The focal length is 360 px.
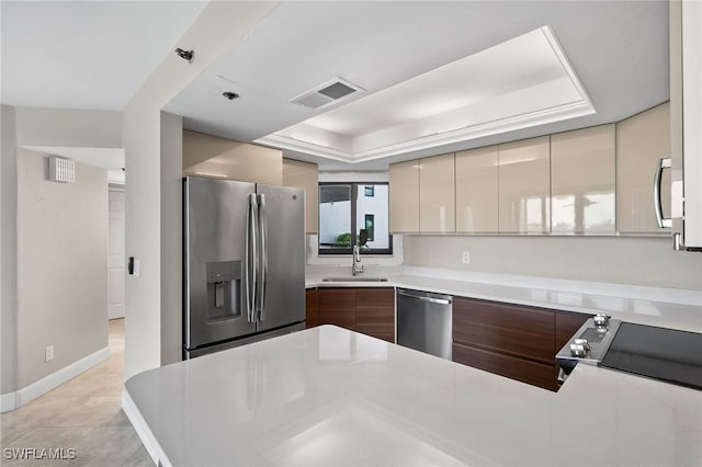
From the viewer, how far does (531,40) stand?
188cm

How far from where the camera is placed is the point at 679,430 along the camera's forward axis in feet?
2.62

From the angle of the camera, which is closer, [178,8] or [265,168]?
[178,8]

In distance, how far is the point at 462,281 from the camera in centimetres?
353

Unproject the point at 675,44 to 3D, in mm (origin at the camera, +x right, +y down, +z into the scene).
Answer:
(645, -376, 711)

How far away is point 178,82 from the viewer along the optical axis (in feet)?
6.21

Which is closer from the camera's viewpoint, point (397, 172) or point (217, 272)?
point (217, 272)

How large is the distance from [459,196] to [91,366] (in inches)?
155

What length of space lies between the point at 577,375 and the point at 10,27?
280cm

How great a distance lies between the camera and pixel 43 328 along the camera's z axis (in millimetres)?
3002

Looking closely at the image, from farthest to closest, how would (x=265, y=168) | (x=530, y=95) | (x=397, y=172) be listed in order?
1. (x=397, y=172)
2. (x=265, y=168)
3. (x=530, y=95)

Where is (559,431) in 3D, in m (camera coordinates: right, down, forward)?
(0.46, 0.44, 0.79)

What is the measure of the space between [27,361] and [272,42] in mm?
3229

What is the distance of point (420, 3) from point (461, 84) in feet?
4.72

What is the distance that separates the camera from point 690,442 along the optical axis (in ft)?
2.48

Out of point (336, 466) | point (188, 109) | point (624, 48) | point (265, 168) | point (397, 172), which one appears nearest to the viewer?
point (336, 466)

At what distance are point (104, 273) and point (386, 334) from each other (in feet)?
9.80

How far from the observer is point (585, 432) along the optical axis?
0.79 m

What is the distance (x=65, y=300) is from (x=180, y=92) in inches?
99.8

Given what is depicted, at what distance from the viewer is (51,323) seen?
3.08 m

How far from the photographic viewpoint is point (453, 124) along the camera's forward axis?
298cm

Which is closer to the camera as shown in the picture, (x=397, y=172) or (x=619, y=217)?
(x=619, y=217)

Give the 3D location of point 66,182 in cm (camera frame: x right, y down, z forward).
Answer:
(-255, -46, 320)
